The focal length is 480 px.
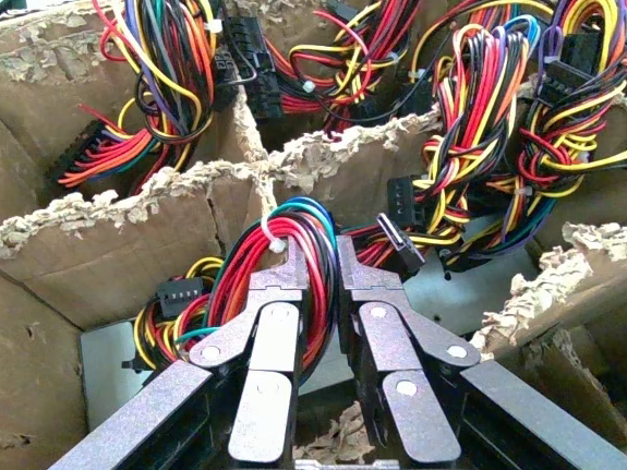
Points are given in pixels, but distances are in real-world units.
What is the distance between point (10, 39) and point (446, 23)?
19.6 cm

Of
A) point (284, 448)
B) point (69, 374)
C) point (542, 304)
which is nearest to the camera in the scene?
point (284, 448)

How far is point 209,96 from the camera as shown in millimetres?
187

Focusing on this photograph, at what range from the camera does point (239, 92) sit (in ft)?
0.630

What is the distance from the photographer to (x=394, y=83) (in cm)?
23.7

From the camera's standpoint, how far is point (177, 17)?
0.556ft

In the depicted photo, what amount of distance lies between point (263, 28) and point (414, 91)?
0.078 metres

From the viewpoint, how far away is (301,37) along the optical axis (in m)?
0.237

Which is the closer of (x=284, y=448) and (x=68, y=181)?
(x=284, y=448)

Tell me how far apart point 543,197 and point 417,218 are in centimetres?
7.3

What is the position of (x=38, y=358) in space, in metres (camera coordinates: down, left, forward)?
(0.054, 0.120, 0.199)

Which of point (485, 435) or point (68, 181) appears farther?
point (68, 181)

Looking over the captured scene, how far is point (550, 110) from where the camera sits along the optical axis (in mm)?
197

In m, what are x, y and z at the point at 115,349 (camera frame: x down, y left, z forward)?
(0.061, 0.105, 0.245)

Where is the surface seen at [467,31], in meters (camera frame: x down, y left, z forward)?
(-0.082, -0.062, 0.196)

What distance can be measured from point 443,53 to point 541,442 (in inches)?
7.97

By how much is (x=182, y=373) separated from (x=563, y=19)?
197 mm

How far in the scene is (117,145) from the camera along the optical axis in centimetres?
21.2

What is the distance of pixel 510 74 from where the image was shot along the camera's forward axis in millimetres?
165

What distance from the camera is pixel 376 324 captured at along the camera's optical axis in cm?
10.5

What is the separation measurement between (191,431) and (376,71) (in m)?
0.188

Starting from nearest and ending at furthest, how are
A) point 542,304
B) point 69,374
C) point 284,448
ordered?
1. point 284,448
2. point 542,304
3. point 69,374
